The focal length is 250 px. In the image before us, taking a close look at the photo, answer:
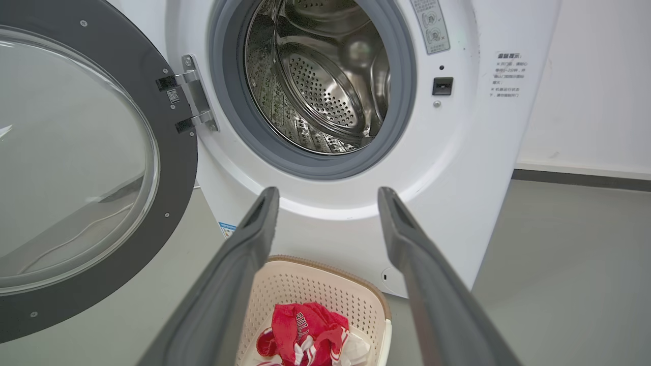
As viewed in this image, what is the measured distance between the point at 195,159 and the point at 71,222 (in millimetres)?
208

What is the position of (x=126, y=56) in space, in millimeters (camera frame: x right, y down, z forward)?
(-292, -186, 365)

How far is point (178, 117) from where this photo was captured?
0.443 metres

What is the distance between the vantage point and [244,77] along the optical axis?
1.596 feet

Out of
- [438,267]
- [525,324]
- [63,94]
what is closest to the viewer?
[438,267]

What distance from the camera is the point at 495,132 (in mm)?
304

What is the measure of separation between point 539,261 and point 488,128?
0.542 meters

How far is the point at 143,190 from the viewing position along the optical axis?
17.09 inches

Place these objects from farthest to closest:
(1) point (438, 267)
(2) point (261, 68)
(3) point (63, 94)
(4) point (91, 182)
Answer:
(2) point (261, 68), (4) point (91, 182), (3) point (63, 94), (1) point (438, 267)

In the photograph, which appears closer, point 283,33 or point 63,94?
point 63,94

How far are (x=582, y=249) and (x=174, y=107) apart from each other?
100.9 centimetres

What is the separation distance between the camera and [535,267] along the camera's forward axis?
61.2 cm

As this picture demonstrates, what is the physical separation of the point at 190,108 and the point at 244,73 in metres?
0.120

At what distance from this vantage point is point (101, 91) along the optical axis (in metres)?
0.357

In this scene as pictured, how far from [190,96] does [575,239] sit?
3.290ft

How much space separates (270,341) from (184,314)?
53.5 cm

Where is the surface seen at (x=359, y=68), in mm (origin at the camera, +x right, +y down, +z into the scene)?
(104, -316, 705)

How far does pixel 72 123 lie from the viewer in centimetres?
34.3

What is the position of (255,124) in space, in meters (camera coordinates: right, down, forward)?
(-0.136, -0.116, 0.512)

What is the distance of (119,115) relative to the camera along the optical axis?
0.379 m

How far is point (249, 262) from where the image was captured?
0.080 m

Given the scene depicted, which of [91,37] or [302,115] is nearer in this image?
[91,37]

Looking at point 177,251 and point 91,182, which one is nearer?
point 91,182
